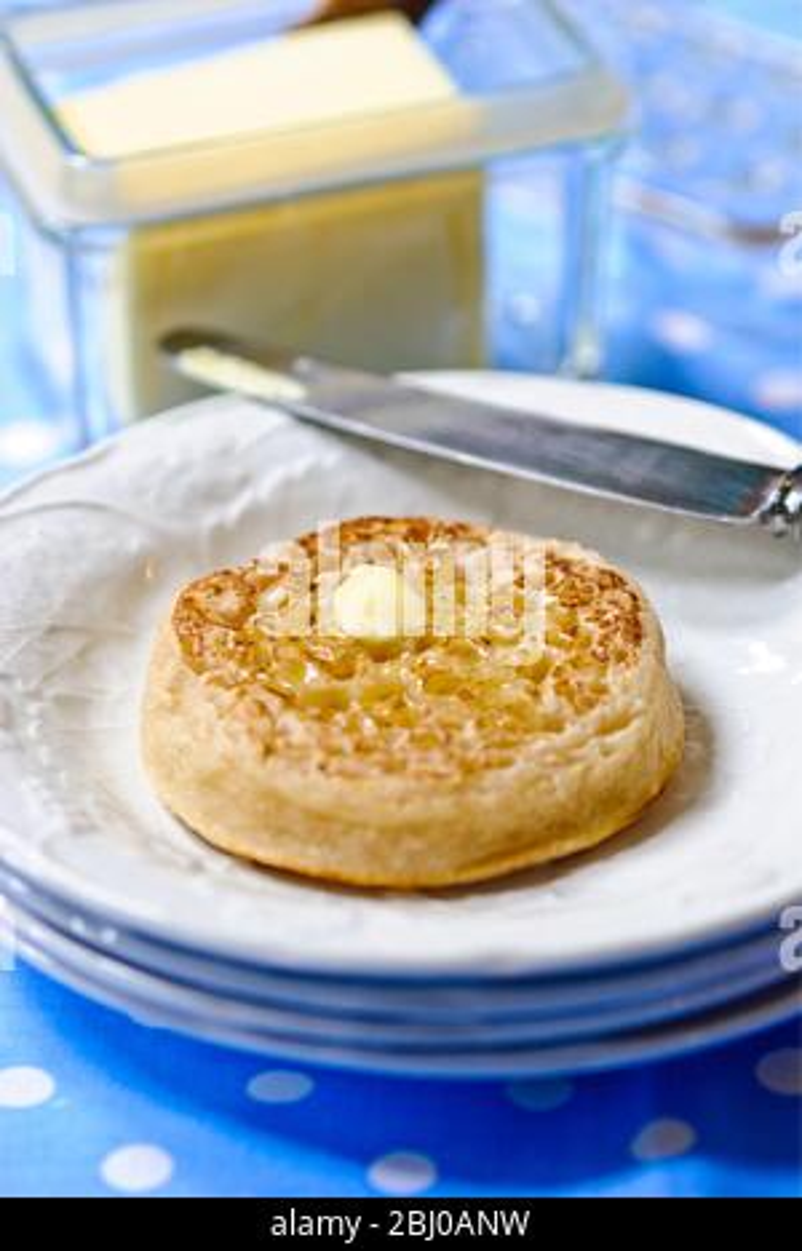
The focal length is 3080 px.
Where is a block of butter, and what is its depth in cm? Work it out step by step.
Pixel: (306, 239)
Opposite edges: (65, 126), (482, 239)
Size in pixels = √((482 - 65)² + (239 - 126)²) = 432 px
Real size ≈ 9.6 cm
Distance = focal length · real size / size in pixels = 3080 · 9.6 / 432 = 68.4 cm
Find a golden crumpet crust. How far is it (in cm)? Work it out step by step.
Pixel: (413, 723)
Opposite edges: (145, 728), (680, 712)
Size in pixels = √((680 - 145)² + (728 - 712)²) = 535 px
Real size ≈ 8.9 cm
Distance = focal length · real size / size in pixels = 3080 · 8.9 / 535 = 51.2 cm
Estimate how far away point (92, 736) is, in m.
0.542
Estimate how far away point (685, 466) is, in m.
0.585
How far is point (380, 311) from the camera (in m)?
0.692
